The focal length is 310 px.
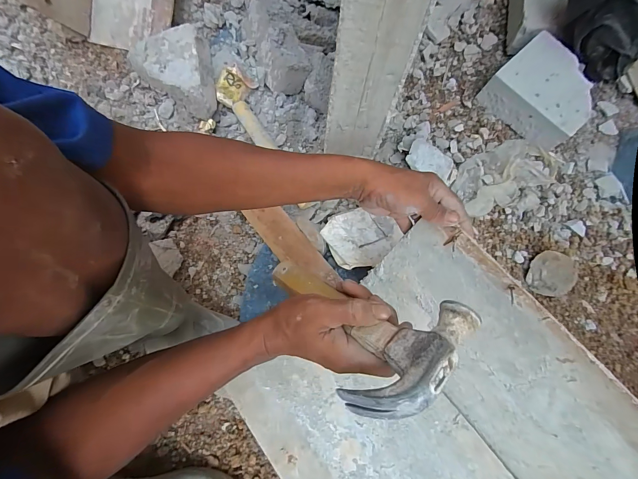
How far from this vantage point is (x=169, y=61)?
61.6 centimetres

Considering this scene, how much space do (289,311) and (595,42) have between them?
2.622 feet

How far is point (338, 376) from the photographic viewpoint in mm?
440

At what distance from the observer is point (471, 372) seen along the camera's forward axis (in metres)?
0.424

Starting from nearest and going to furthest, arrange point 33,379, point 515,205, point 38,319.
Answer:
point 38,319
point 33,379
point 515,205

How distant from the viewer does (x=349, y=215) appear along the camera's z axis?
0.608 meters

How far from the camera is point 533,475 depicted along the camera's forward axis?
40.7 centimetres

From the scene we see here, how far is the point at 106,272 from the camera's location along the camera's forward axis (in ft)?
0.710

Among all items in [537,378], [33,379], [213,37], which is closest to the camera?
[33,379]

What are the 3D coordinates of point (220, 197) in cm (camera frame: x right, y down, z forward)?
(-10.7, -4.5, 33.1)

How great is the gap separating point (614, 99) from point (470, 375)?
0.736 meters

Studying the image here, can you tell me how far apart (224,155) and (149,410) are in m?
0.252

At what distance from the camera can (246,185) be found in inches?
13.05

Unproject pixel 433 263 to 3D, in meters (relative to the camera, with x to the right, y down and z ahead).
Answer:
(0.154, 0.032, 0.413)

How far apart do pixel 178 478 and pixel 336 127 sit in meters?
0.551

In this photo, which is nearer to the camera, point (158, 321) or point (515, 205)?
point (158, 321)

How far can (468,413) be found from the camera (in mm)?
450

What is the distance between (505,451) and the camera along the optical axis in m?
0.427

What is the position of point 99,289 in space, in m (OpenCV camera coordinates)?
(-0.156, 0.035, 0.218)

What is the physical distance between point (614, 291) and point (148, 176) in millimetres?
825

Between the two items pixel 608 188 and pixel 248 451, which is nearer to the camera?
pixel 248 451

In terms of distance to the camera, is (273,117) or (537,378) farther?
(273,117)

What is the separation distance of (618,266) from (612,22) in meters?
0.456
